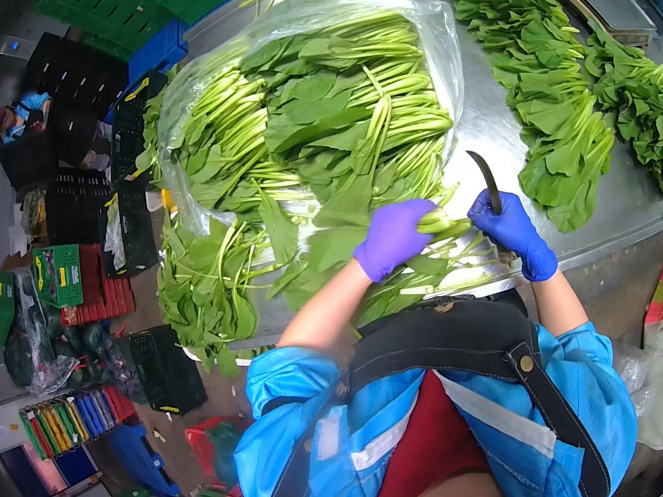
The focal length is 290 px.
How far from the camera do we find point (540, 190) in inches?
17.17

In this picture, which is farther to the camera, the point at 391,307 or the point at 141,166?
the point at 141,166

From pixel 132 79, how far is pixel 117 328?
2.335 m

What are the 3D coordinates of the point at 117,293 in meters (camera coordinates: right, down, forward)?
(-1.704, 0.327, 1.786)

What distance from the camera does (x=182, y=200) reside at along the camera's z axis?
0.588 meters

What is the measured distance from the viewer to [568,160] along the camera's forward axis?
37.0 cm

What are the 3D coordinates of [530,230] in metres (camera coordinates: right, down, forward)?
(0.263, -0.028, 0.314)

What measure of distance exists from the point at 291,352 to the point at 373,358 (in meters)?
0.106

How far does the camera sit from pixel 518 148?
1.519ft

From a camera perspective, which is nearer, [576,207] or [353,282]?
[353,282]

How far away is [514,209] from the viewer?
321 mm

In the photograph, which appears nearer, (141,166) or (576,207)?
(576,207)

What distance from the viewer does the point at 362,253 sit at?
14.33 inches

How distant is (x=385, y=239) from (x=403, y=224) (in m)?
0.031

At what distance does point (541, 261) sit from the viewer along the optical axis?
0.299 metres

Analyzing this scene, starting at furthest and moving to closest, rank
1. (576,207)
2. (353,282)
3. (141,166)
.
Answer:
(141,166) > (576,207) > (353,282)

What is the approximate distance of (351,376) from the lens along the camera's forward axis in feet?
0.870

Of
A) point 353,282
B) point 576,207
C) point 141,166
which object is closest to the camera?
point 353,282

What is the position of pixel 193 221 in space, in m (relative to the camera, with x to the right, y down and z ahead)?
(-0.346, -0.072, 0.660)

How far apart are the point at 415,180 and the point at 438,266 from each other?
0.515ft

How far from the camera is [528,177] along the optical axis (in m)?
0.448

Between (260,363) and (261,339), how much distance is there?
0.311 meters

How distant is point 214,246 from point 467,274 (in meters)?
0.535
